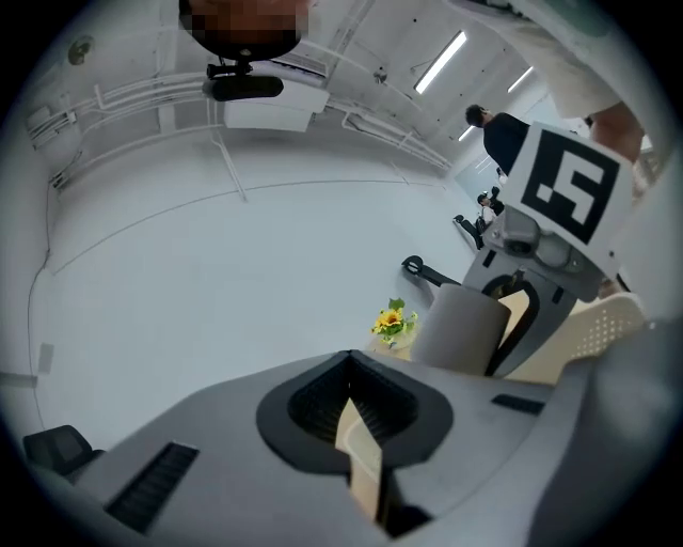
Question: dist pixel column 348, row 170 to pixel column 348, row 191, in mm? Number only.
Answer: 454

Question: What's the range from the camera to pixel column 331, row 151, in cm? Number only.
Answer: 179.0

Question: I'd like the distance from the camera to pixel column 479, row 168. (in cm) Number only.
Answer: 365.4

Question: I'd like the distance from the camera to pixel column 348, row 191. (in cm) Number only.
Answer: 152.9

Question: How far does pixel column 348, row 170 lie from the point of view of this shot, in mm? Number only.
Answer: 1739

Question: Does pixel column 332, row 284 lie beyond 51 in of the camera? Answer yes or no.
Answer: No.

